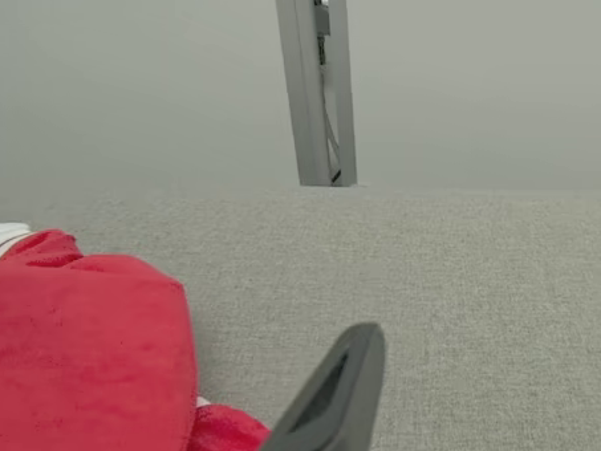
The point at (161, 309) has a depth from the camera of 27 centimetres.
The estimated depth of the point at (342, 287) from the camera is 34 centimetres.
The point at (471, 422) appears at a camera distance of 24 centimetres.
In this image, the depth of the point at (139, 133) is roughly 78 centimetres.
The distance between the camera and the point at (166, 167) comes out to 79 centimetres.
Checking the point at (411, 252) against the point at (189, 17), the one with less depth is the point at (411, 252).
